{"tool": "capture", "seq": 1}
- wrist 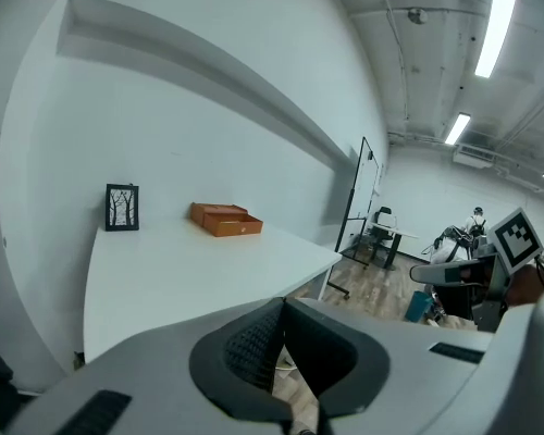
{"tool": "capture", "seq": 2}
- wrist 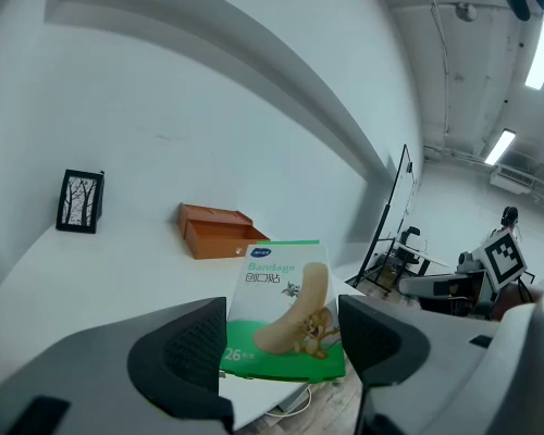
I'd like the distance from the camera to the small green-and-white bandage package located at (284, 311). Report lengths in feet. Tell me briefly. Roughly 0.3 feet from the viewpoint.
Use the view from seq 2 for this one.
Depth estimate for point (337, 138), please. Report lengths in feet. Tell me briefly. It's 3.6 feet away.
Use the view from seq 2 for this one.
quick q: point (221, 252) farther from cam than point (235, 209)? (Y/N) N
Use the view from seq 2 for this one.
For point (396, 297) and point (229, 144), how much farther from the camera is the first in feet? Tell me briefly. I'd say 5.5 feet.
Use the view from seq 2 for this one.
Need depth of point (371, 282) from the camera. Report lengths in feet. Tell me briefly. Somewhere near 8.8 feet.
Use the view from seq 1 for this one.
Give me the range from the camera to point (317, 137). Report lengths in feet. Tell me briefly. 4.8 feet, roughly.
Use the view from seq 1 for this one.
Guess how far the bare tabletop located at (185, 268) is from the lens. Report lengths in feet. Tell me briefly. I'd say 1.3 feet.
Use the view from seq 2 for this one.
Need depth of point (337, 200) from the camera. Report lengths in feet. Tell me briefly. 4.5 feet or so.
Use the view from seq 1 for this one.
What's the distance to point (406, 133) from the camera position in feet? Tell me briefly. 11.9 feet or so.
